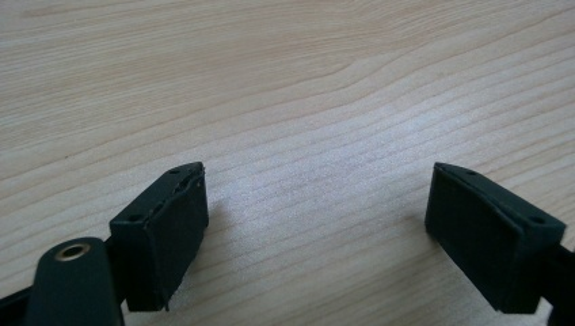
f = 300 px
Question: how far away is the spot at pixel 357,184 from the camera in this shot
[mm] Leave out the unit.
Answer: 109

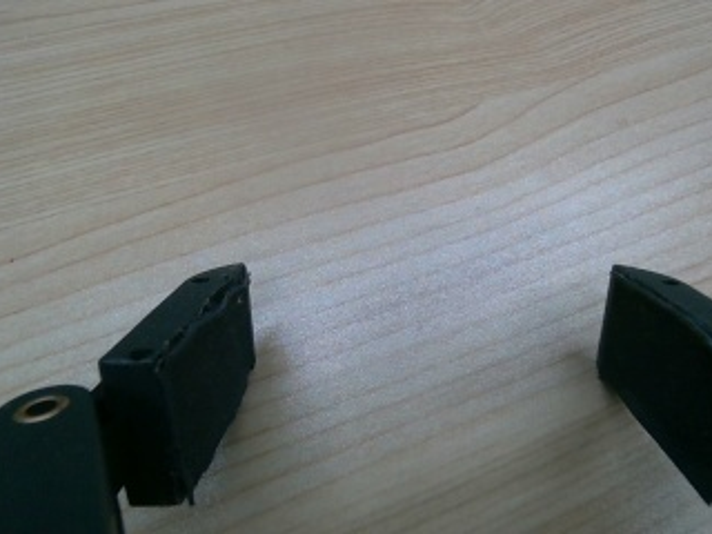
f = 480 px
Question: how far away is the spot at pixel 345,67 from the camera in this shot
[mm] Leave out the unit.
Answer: 149

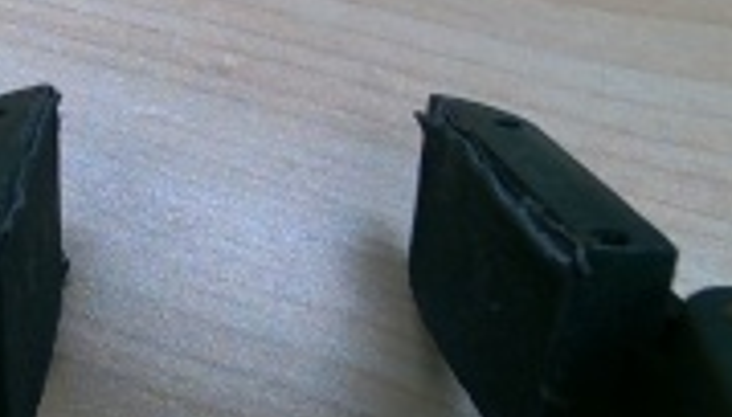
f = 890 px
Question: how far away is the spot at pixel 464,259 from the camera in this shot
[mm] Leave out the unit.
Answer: 88

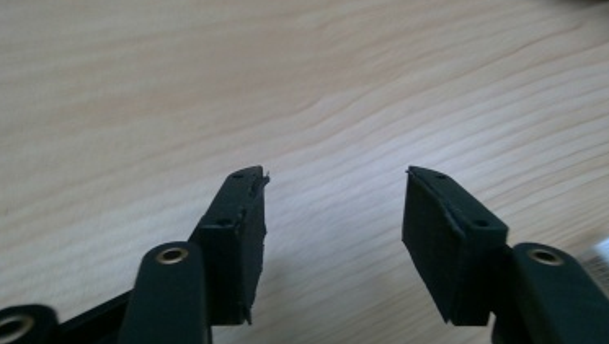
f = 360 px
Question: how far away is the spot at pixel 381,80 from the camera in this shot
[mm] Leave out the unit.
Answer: 166

